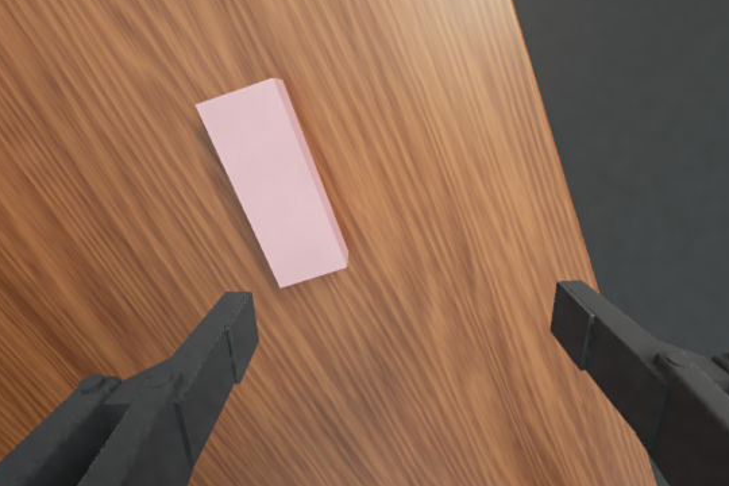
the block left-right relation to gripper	Left.
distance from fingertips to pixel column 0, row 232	0.280 m.
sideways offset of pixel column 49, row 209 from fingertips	Left 0.219 m.
